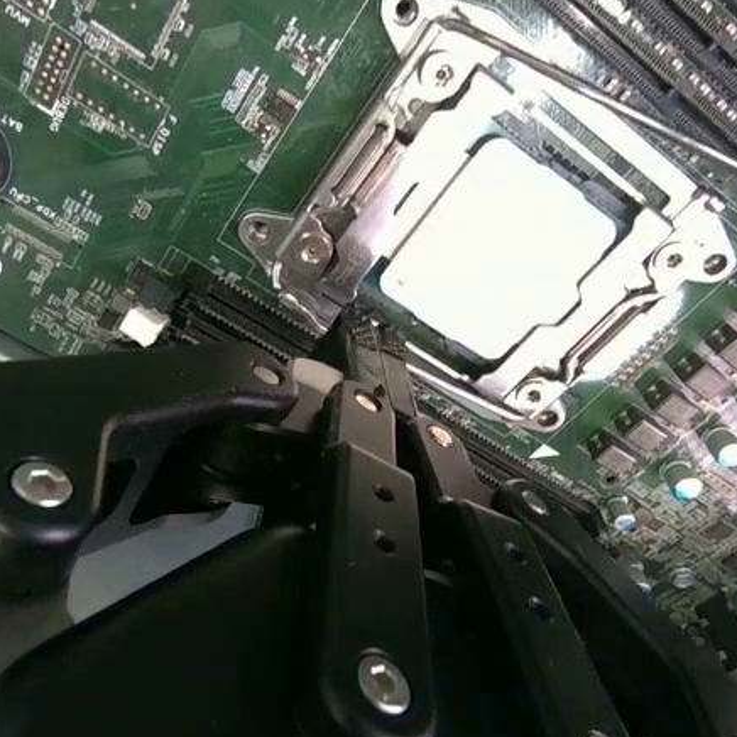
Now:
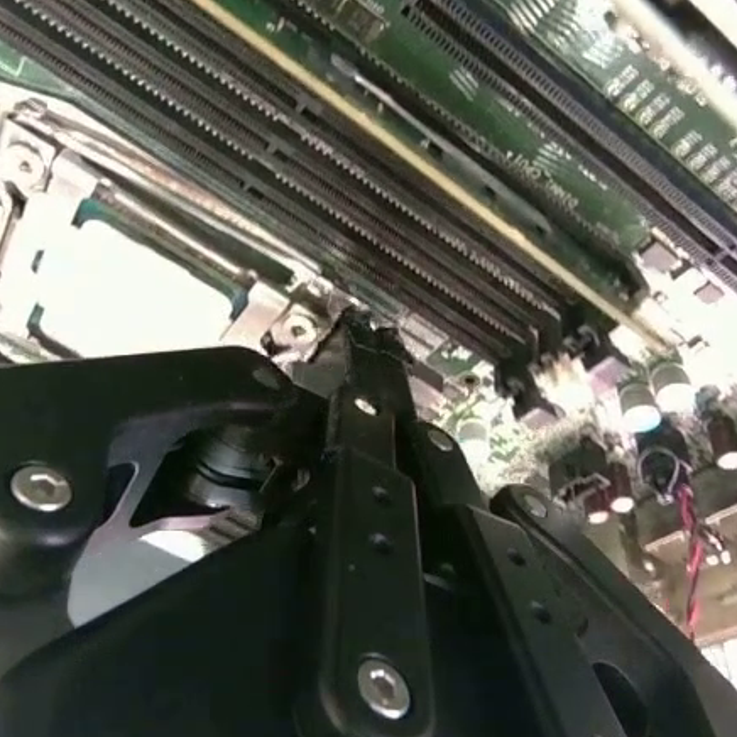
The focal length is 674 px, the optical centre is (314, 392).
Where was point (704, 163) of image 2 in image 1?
out of view
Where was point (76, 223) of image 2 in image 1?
[473, 147]
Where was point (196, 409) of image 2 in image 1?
on the gripper
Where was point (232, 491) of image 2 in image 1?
moved
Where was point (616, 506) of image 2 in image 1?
out of view
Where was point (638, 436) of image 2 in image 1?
out of view
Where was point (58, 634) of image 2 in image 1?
on the gripper
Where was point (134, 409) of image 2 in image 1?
on the gripper
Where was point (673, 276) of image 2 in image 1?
out of view
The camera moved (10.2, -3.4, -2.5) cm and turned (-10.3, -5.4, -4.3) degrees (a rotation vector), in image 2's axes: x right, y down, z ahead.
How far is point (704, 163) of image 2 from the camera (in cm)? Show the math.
Same point in image 1: out of view, so can't triangulate
Estimated depth: about 12.2 cm
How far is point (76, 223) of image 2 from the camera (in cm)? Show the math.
Same point in image 1: (473, 147)
Lens distortion: small
With the camera's turn undone = (473, 147) rotated by (10.3, 5.4, 4.3) degrees = (585, 6)
Parallax in x = 585 - 76 = 509 px
Pixels from centre = 585 - 314 = 271 px
Depth = (focal length * move right - pixels from centre * move ahead) / parallax = (674 * 10.2 - 271 * (-2.5)) / 509 = (6874.8 - (-677.5)) / 509 = 7552.3 / 509 = 14.8 cm
